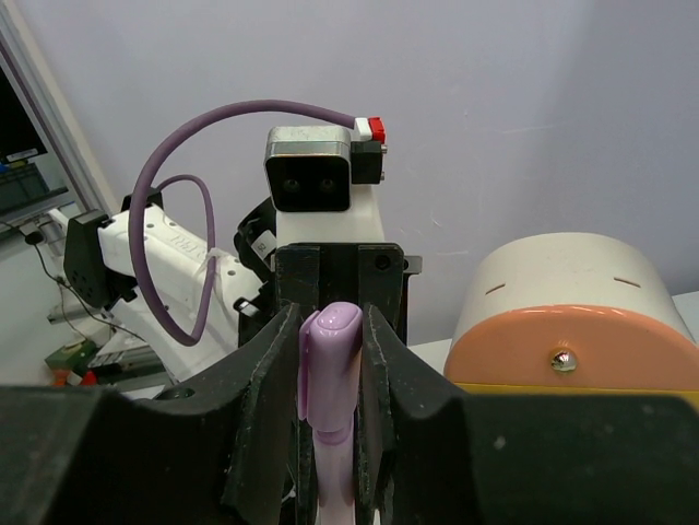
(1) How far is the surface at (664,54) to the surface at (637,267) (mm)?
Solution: Roughly 400 mm.
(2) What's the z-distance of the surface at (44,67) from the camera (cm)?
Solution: Maybe 64 cm.
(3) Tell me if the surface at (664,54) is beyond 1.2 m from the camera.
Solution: no
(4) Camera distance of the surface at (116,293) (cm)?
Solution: 46 cm.
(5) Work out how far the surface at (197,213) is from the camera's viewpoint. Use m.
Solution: It's 0.74 m away.
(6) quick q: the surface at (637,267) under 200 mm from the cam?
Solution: no
